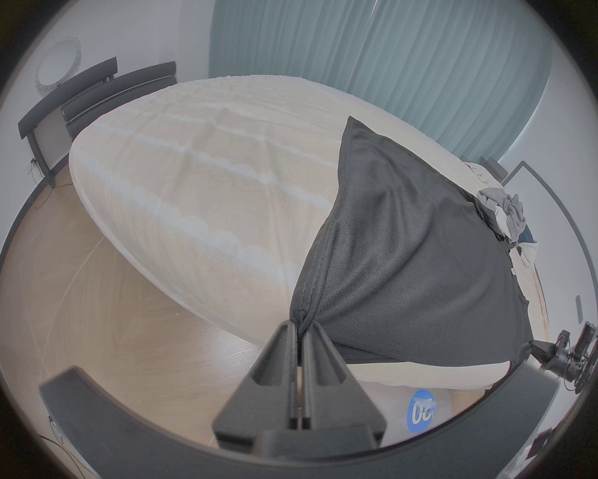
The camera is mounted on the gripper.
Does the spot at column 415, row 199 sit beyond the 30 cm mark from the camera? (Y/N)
N

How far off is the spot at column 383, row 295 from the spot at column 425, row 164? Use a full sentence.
Taking depth into account, the spot at column 425, row 164 and the spot at column 383, row 295 are 35.4 cm apart.

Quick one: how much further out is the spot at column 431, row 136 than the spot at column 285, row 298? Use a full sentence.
The distance from the camera to the spot at column 431, row 136 exceeds that to the spot at column 285, row 298 by 95.4 cm.

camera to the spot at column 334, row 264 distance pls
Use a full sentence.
The camera sees the spot at column 334, row 264 at a depth of 11.4 cm.

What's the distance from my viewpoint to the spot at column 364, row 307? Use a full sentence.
The spot at column 364, row 307 lies at roughly 10.7 cm from the camera.

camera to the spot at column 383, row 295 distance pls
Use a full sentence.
From the look of it, the spot at column 383, row 295 is 11.2 cm from the camera.

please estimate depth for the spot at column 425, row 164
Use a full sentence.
The camera is separated from the spot at column 425, row 164 by 28.7 cm.

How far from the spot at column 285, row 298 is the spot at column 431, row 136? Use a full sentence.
The Euclidean distance from the spot at column 431, row 136 to the spot at column 285, row 298 measures 185.0 cm.

